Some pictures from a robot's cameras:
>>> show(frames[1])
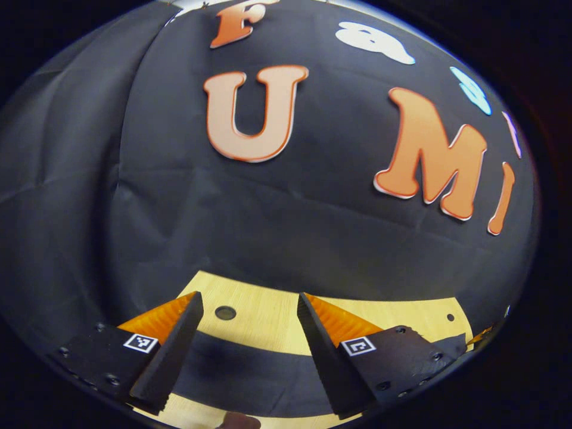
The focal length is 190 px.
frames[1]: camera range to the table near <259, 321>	41 centimeters
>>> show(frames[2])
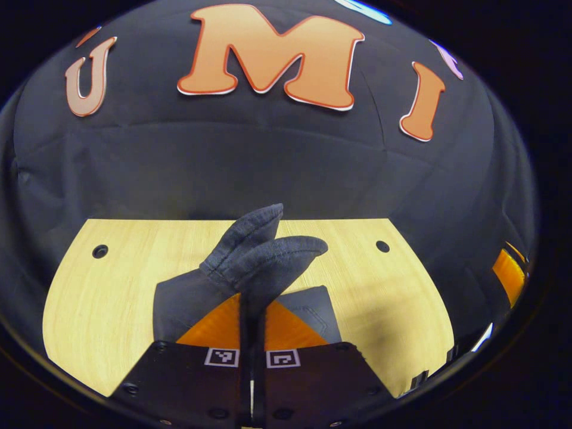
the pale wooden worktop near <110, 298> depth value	22 centimeters
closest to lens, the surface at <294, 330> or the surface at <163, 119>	the surface at <294, 330>
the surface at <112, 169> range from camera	35 centimeters
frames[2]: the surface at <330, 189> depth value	52 centimeters
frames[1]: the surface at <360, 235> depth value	46 centimeters
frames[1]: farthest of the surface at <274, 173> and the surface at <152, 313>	the surface at <274, 173>
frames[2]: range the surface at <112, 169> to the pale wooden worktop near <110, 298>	39 centimeters
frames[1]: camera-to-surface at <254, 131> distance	43 centimeters
